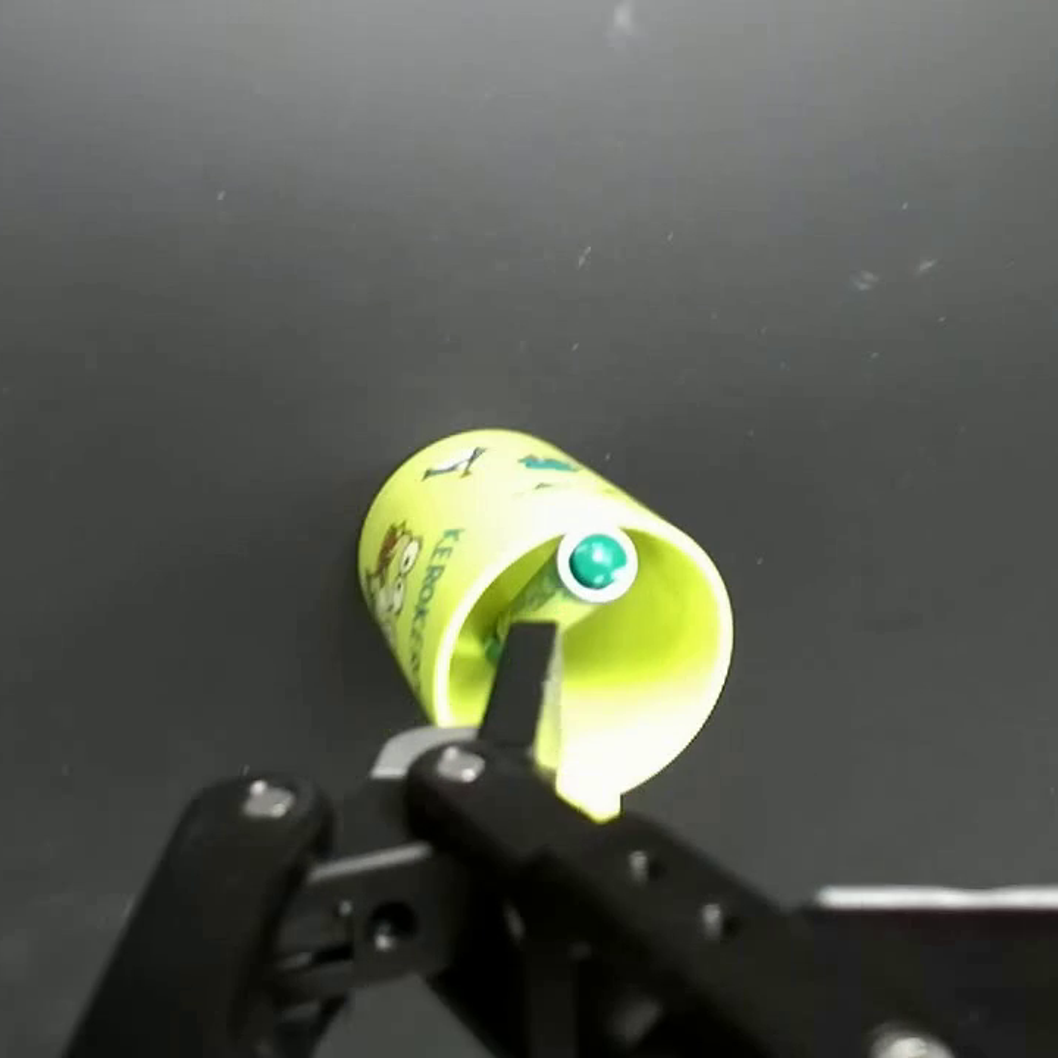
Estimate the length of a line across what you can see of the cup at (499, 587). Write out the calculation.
Physical span: about 12.1 cm
Endpoints: (373, 503), (703, 723)
Apparent span = sqrt((703 - 373)^2 + (723 - 503)^2) = 397 px
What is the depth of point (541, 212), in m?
0.336
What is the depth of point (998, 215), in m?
0.417
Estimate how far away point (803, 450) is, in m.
0.411
